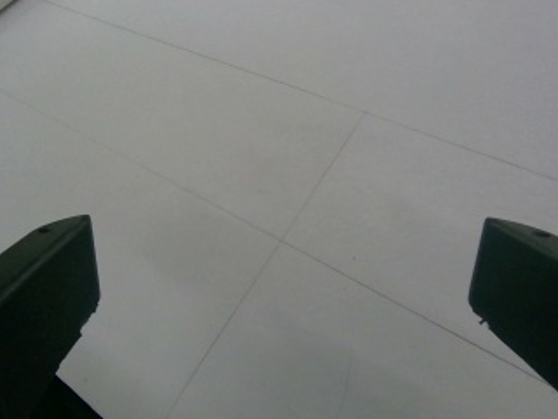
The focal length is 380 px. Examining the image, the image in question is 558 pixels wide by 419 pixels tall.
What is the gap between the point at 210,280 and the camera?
0.601 feet

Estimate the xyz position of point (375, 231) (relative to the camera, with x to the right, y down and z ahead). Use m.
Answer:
(0.046, 0.011, 0.188)

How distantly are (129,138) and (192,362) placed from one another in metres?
0.141

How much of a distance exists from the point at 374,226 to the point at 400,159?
0.138 feet

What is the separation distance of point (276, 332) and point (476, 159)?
0.134m

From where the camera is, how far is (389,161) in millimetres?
206

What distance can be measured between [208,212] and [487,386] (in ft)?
0.474

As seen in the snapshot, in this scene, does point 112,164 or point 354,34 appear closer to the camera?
point 112,164

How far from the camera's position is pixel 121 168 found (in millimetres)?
220

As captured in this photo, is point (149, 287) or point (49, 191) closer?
point (149, 287)

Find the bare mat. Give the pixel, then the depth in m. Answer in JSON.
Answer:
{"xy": [283, 269], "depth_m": 0.183}

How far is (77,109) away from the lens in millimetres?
247

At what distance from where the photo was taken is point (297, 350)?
0.165m

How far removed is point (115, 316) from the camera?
178 mm

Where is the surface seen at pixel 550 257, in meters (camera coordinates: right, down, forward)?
(0.048, 0.009, 0.072)

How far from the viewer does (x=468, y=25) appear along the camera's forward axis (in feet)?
0.815

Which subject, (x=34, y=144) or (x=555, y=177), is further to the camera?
(x=34, y=144)

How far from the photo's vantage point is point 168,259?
190mm
